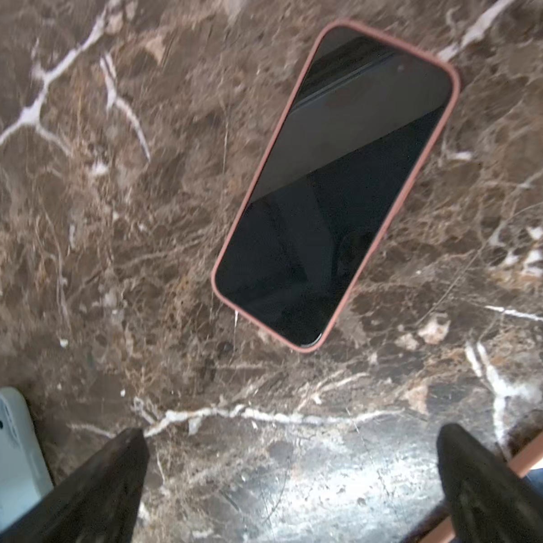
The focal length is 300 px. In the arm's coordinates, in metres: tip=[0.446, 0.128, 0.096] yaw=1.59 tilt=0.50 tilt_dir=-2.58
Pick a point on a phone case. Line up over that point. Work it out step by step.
Phone case: at (354, 25)
Spot straight below the gripper: (327, 356)
Gap right in the picture ~ 0.015 m
Gap up in the picture ~ 0.158 m
Picture right, in the arm's axes = (cos(yaw), sin(yaw)) = (cos(1.59), sin(1.59)) = (-0.019, 1.000)
Picture up, in the arm's axes = (-sin(yaw), cos(yaw)) = (-1.000, -0.019)
Move = gap right * picture right + gap up * picture up = 0.015 * (-0.019, 1.000) + 0.158 * (-1.000, -0.019) = (-0.158, 0.012) m
New position = tip + move = (0.446, 0.128) + (-0.158, 0.012) = (0.288, 0.140) m
Length of the move = sqrt((-0.158)**2 + 0.012**2) = 0.158 m
Lined up already (within 0.02 m)? 0.158 >= 0.02, so no
